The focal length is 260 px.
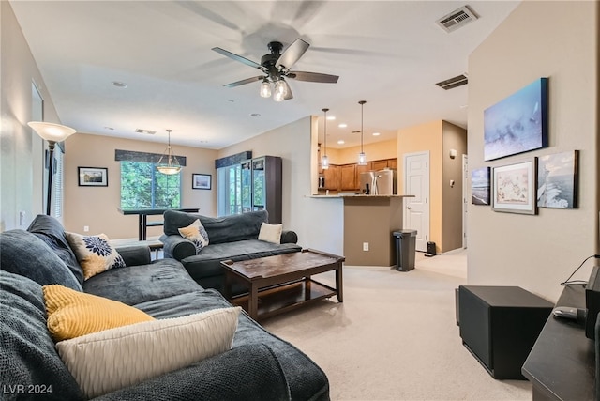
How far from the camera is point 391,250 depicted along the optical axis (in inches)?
167

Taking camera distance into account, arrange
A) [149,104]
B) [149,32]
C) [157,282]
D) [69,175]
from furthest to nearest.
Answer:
1. [69,175]
2. [149,104]
3. [149,32]
4. [157,282]

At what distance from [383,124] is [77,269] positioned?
206 inches

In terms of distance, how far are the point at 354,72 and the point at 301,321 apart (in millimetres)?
2826

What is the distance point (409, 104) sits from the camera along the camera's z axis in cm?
423

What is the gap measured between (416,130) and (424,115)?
2.41 feet

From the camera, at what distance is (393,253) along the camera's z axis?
427 cm

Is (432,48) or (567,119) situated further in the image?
(432,48)

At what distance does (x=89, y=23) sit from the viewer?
2.27m

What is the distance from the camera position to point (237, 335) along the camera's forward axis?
1.18 m

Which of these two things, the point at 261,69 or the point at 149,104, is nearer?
the point at 261,69

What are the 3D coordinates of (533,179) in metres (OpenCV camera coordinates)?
(1.69, -0.15, 1.91)

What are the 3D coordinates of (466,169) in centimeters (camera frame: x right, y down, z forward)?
(350, -65, 555)

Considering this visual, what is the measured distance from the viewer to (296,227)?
5434 millimetres

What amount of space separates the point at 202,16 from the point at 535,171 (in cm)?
284

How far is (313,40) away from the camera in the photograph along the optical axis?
2521mm

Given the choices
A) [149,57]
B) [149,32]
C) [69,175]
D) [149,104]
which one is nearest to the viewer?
[149,32]

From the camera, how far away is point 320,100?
4.11 metres

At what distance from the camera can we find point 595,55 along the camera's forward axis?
1.50 metres

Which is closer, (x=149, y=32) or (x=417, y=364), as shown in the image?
(x=417, y=364)

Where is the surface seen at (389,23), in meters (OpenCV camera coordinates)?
(0.77, -1.52, 2.28)

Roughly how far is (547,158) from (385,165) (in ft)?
16.4

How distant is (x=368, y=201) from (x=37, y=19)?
4.23 m
